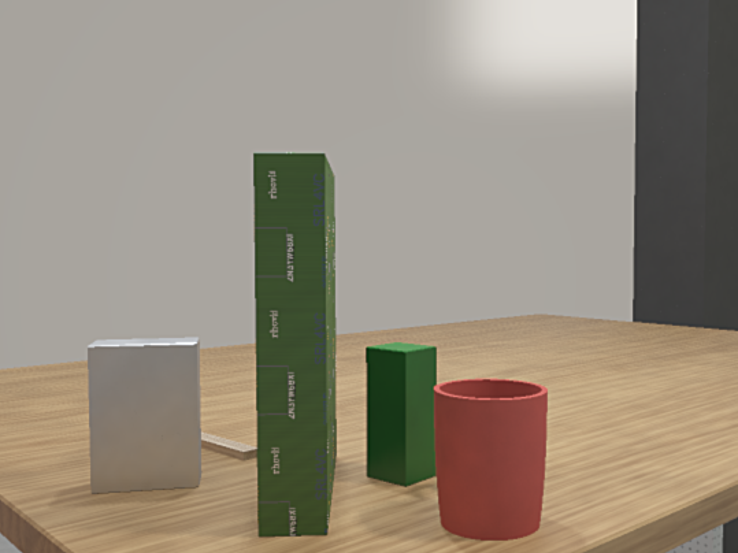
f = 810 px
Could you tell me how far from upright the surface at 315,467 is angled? 0°
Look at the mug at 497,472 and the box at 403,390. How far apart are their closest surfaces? 32 mm
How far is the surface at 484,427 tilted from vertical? 1°
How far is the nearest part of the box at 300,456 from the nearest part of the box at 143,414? 58 mm
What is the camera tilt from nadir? 87°
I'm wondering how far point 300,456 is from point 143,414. 162 mm
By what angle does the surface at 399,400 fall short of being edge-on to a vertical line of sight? 0°
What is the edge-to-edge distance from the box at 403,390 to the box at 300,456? 26 mm
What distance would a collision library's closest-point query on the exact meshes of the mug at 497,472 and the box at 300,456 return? 71 mm
